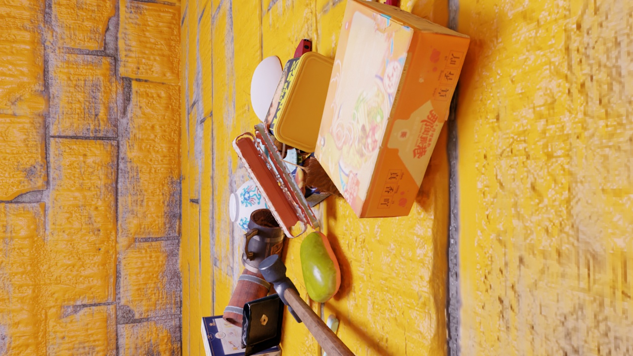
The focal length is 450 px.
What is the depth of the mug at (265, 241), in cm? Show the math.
Opposite edges: (267, 208), (256, 273)
Actual span ≈ 13.0 cm
Apparent span = √((267 - 256)² + (273 - 208)²) = 66 px
Distance from the camera = focal length × actual span / apparent span = 450 × 13.0 / 66 = 88.6 cm
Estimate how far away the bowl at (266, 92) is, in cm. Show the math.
Opposite edges: (275, 55), (254, 112)
Actual span ≈ 13.2 cm
Apparent span = √((275 - 254)² + (112 - 55)²) = 61 px
Distance from the camera = focal length × actual span / apparent span = 450 × 13.2 / 61 = 97.4 cm
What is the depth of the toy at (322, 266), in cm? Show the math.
Opposite edges: (312, 231), (327, 301)
Actual span ≈ 10.8 cm
Apparent span = √((327 - 312)² + (301 - 231)²) = 72 px
Distance from the camera = focal length × actual span / apparent span = 450 × 10.8 / 72 = 67.5 cm
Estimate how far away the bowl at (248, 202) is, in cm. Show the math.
Opposite edges: (259, 190), (231, 221)
Actual span ≈ 9.5 cm
Apparent span = √((259 - 231)² + (221 - 190)²) = 42 px
Distance from the camera = focal length × actual span / apparent span = 450 × 9.5 / 42 = 101.8 cm
